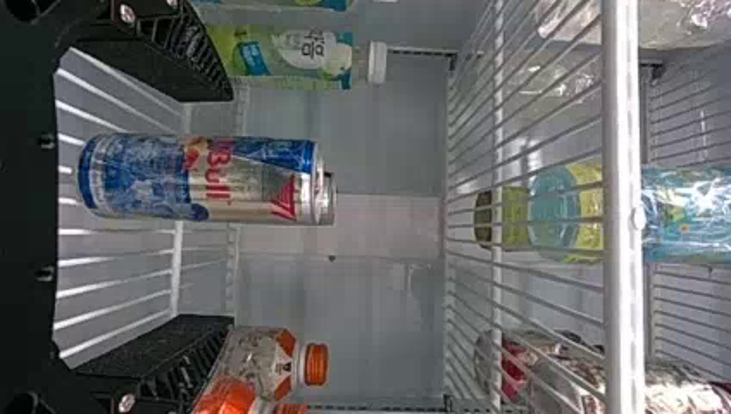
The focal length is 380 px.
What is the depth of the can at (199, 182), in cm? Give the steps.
True span ≈ 4.8 cm
Opposite edges: (198, 220), (202, 137)
Span in pixels = √((202 − 198)² + (220 − 137)²) = 83 px
Distance from the camera = focal length × true span / span in pixels = 380 × 4.8 / 83 = 22.0 cm
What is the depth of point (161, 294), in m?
0.321
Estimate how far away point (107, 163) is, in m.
0.204
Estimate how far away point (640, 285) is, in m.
0.163
